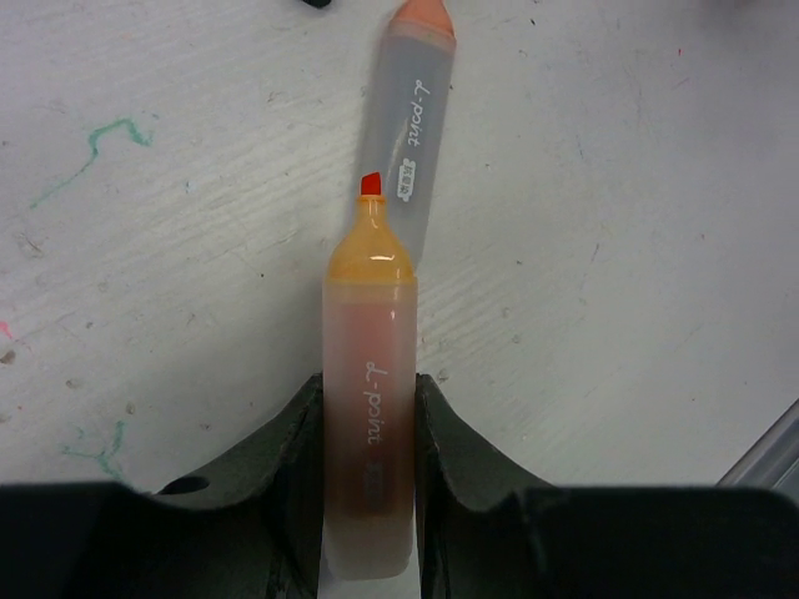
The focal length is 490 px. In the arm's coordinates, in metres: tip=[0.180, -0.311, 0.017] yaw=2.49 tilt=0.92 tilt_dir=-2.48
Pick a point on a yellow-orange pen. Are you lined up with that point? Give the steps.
Yellow-orange pen: pixel (370, 281)
Going straight down, the gripper lands at: (380, 383)
Gap right in the picture: about -0.009 m
Gap up in the picture: about 0.030 m
Picture right, in the arm's axes = (cos(yaw), sin(yaw)) = (cos(2.49), sin(2.49)) = (-0.795, 0.606)
Picture up, in the arm's axes = (-sin(yaw), cos(yaw)) = (-0.606, -0.795)
Move = gap right * picture right + gap up * picture up = -0.009 * (-0.795, 0.606) + 0.030 * (-0.606, -0.795) = (-0.011, -0.029) m
Target = tip + move = (0.180, -0.311) + (-0.011, -0.029) = (0.169, -0.340) m
Length of the move = sqrt((-0.011)^2 + (-0.029)^2) = 0.031 m
Lined up (within 0.02 m)? 0.031 >= 0.02, so no
